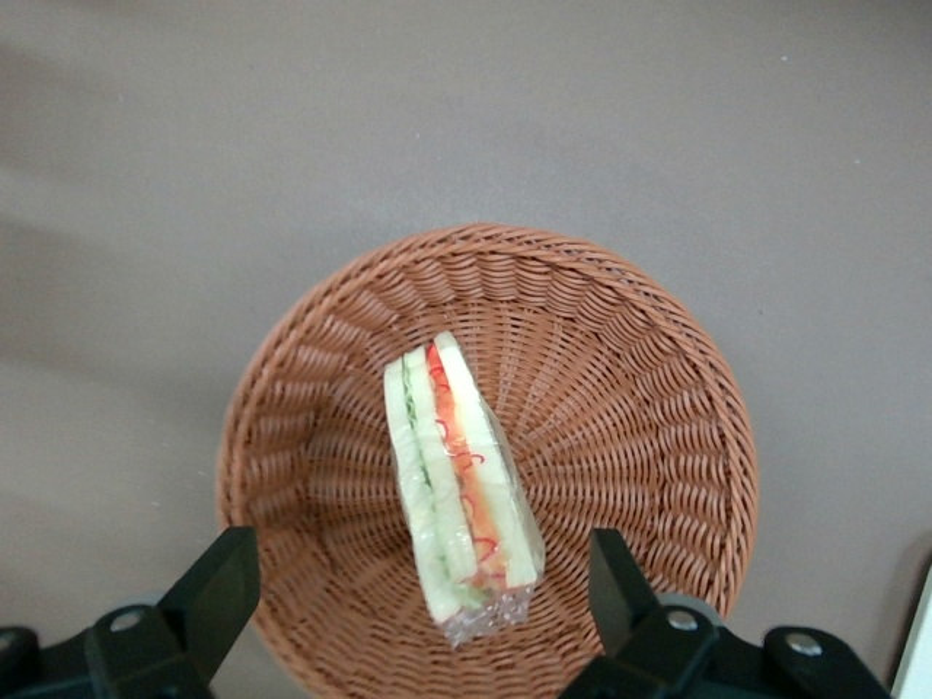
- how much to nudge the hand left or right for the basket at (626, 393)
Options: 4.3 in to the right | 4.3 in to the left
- 4.3 in to the right
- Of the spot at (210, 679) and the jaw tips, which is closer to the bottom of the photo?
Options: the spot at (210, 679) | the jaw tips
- the spot at (210, 679)
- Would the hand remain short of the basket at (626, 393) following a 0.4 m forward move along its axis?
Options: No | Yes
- No
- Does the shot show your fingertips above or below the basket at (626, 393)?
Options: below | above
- below
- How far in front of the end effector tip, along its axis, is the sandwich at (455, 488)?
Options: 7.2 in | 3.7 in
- 3.7 in
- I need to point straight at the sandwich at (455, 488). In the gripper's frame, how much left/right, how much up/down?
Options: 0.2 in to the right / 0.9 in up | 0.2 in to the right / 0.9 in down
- 0.2 in to the right / 0.9 in down
